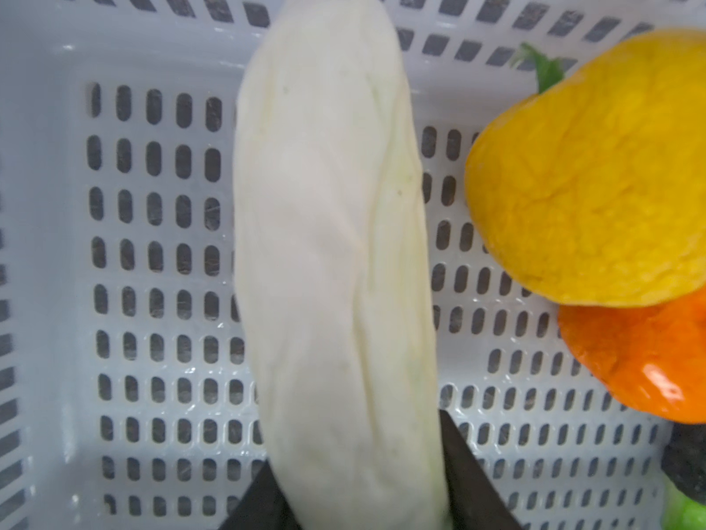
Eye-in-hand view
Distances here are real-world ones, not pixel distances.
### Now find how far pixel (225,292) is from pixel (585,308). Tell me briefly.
The distance is about 0.127 m.

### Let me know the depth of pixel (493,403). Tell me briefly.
Its depth is about 0.125 m.

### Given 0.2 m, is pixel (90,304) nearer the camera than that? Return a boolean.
true

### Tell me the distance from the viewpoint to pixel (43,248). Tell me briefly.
0.103 m.

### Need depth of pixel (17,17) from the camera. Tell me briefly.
It's roughly 0.084 m from the lens.

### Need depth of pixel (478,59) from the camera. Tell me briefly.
I'd say 0.092 m.

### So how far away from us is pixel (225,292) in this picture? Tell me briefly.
Somewhere near 0.111 m.

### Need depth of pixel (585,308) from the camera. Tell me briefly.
I'd say 0.100 m.

